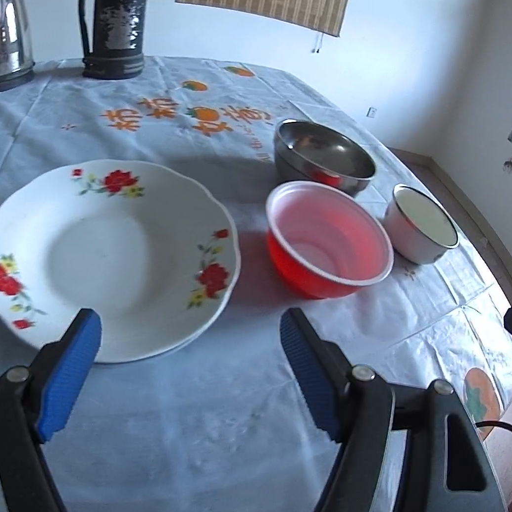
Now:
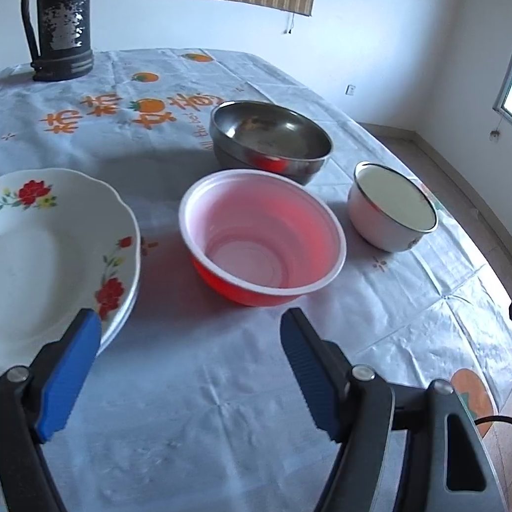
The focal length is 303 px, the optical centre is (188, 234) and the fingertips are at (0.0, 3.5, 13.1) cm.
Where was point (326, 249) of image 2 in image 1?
[376, 253]
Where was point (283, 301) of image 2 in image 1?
[347, 292]
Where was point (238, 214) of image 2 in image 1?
[301, 220]
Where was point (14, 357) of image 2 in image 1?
[113, 335]
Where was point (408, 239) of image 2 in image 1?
[435, 253]
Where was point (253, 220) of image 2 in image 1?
[313, 226]
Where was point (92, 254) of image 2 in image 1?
[183, 243]
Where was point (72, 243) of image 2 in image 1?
[161, 232]
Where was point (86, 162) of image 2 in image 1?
[155, 159]
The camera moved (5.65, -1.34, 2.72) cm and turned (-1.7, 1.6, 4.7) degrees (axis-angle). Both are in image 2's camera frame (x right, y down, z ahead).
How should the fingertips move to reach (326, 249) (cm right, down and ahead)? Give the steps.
Same point in image 1: (376, 253)
Lens distortion: too large to triangulate
Estimated depth ≈ 20.2 cm
Right of the camera ≈ 9.9 cm
Down from the camera ≈ 1.1 cm
Offset = (right, down, depth) - fingertips = (9.9, 1.1, 20.2) - (0.0, 3.5, 13.1) = (9.9, -2.4, 7.1) cm
Would the fingertips close on that exact spot? no
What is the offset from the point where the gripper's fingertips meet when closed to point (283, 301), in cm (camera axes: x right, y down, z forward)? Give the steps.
Same point in image 1: (347, 292)
Lens distortion: too large to triangulate
Estimated depth ≈ 17.6 cm
Right of the camera ≈ 5.8 cm
Down from the camera ≈ 4.1 cm
Offset = (right, down, depth) - fingertips = (5.8, 4.1, 17.6) - (0.0, 3.5, 13.1) = (5.8, 0.6, 4.5) cm
Would the fingertips close on that exact spot? no
